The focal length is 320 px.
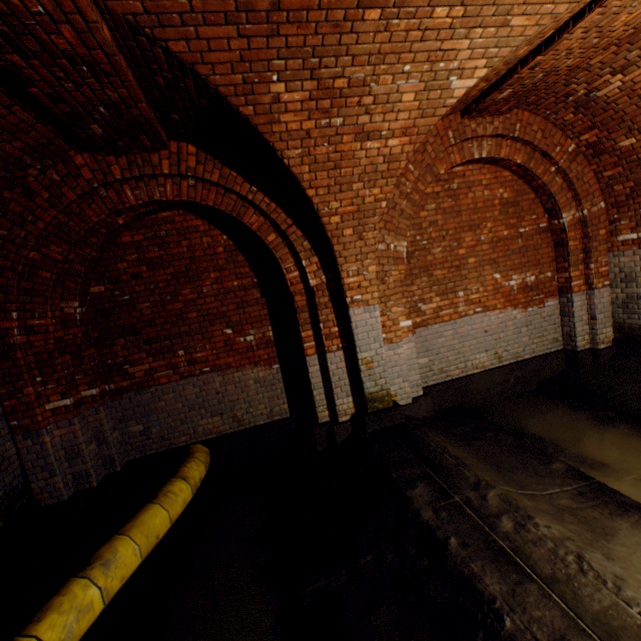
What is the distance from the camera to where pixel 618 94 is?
433 cm

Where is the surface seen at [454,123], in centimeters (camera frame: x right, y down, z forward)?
(202, -298, 485)

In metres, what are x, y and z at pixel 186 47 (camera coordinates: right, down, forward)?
(-1.05, -2.14, 2.51)

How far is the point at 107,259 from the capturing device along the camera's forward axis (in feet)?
15.5

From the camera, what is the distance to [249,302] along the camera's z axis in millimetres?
5199

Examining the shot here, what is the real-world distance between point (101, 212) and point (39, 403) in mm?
2560

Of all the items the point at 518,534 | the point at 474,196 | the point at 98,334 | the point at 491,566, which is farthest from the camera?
the point at 474,196

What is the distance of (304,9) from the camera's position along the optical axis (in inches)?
96.4

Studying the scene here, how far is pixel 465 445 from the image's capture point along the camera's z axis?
4297mm

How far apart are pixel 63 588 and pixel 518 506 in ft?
13.0

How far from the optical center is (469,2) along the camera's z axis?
8.86 ft

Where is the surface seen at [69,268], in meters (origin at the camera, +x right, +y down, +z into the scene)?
(-3.39, -0.70, 4.33)

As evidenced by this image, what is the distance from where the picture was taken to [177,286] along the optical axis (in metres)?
4.95

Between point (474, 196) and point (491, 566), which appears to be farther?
point (474, 196)

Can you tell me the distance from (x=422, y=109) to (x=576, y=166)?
12.0ft

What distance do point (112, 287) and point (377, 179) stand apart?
4078 millimetres

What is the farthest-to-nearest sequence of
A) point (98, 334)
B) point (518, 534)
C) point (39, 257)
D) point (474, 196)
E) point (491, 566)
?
1. point (474, 196)
2. point (98, 334)
3. point (39, 257)
4. point (518, 534)
5. point (491, 566)

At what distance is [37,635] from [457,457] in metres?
3.96

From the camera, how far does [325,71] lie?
297 cm

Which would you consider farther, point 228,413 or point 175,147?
point 228,413

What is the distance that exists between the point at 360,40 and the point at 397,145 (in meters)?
1.24

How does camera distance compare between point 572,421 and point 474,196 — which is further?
point 474,196

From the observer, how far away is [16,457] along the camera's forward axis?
4.07 meters
